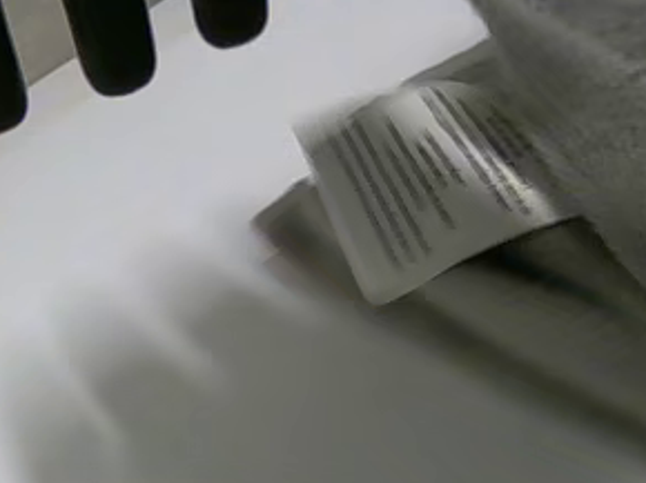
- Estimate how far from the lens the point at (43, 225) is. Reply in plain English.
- The depth of the point at (43, 225) is 32.2 cm.
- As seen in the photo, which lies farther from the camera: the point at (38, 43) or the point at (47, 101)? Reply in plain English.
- In terms of distance to the camera, between the point at (38, 43) and the point at (47, 101) the larger belongs to the point at (38, 43).
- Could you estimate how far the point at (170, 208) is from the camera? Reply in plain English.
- From the lens, the point at (170, 208) is about 29.2 cm away.
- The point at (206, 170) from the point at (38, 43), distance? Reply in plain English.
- The straight-line distance between the point at (206, 170) and the point at (38, 43) is 34.6 cm.
